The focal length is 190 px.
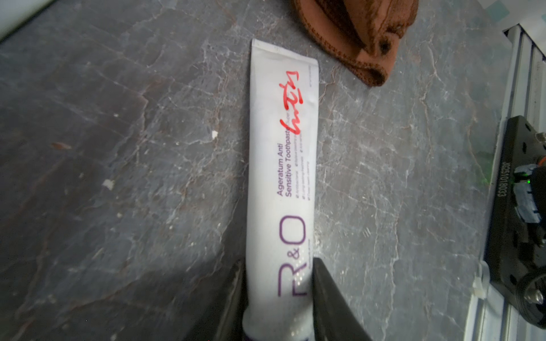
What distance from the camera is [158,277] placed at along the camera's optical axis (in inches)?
3.41

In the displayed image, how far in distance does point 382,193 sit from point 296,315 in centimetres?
10.3

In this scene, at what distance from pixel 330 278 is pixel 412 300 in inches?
3.84

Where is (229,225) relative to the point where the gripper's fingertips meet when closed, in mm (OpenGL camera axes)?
(-24, 21, -6)

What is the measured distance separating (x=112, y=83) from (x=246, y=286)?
0.116 m

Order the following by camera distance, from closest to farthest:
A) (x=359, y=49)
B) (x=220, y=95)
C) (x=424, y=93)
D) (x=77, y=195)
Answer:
(x=77, y=195) → (x=220, y=95) → (x=359, y=49) → (x=424, y=93)

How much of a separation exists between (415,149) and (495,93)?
187mm

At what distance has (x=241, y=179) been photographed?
10.9cm

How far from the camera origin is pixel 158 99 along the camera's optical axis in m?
0.103

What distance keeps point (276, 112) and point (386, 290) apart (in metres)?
0.128

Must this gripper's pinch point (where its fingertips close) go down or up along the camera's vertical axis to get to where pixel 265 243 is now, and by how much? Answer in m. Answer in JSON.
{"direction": "up", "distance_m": 0.019}

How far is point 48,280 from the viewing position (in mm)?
75

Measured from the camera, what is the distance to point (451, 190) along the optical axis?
0.169 meters

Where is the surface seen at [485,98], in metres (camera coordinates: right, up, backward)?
(0.253, 0.076, -0.227)

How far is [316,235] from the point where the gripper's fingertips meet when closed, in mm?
36

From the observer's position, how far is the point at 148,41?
108mm

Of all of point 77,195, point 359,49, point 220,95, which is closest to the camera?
point 77,195

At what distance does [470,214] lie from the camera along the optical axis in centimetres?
17.1

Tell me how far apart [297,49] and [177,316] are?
16.9 cm

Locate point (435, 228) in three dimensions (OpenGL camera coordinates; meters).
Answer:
(0.129, -0.046, -0.152)

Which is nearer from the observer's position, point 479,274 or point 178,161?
point 178,161

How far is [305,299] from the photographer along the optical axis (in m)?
0.080

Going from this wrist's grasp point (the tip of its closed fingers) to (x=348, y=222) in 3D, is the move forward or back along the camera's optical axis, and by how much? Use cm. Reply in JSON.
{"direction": "forward", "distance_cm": 3.1}

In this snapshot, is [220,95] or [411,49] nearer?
[220,95]

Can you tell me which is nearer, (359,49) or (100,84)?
(100,84)

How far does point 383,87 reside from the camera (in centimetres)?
16.9

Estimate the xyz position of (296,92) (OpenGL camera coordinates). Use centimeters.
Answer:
(1.4, 4.3, -12.0)
